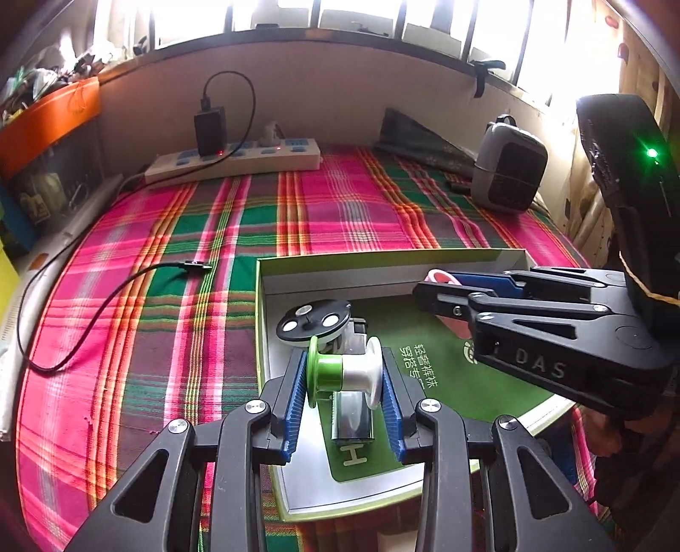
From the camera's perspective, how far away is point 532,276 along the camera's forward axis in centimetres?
12.6

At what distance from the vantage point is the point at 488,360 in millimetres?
78

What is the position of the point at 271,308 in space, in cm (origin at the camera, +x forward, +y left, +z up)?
(17.7, 4.7, -1.3)

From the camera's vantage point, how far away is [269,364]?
5.89 inches

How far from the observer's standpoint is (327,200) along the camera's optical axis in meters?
0.279

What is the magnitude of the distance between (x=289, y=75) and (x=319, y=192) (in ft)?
0.760

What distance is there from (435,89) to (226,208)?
1.343ft

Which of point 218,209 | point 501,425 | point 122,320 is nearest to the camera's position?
point 501,425

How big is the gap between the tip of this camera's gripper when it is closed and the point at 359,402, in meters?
0.028

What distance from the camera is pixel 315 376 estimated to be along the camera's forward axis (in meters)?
0.104

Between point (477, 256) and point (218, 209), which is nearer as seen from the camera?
point (477, 256)

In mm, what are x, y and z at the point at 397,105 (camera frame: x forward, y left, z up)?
(368, -101, 320)

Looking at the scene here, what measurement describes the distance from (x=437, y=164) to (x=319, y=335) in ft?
1.310

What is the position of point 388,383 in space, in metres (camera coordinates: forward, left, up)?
(0.092, -0.018, -0.035)

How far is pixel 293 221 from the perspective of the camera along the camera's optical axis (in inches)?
9.60

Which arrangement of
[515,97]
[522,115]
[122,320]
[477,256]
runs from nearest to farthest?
1. [122,320]
2. [477,256]
3. [515,97]
4. [522,115]

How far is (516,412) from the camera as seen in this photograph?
14.0 cm

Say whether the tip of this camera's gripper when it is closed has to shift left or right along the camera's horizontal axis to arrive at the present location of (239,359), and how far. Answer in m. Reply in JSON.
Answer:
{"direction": "left", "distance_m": 0.062}

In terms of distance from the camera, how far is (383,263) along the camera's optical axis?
184 mm

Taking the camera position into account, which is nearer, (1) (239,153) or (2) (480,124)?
(1) (239,153)

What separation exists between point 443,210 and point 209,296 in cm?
28.3

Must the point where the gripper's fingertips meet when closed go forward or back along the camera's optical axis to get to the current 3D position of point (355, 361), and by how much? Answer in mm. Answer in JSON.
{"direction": "back", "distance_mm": 22}

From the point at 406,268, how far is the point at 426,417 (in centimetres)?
13.2

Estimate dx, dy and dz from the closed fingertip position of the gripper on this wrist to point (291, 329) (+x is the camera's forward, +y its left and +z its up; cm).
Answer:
(1.9, 2.8, 1.1)

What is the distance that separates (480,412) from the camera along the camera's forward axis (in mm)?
140

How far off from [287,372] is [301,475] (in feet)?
0.210

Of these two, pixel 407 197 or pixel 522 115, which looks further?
pixel 522 115
